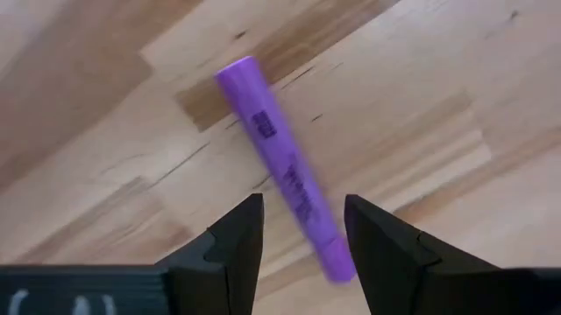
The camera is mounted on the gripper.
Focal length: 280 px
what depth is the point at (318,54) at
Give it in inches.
about 4.8 in
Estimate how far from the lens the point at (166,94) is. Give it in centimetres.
about 12.7 cm
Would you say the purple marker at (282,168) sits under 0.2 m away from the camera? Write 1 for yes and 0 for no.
1
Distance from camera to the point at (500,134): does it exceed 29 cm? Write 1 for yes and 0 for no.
0
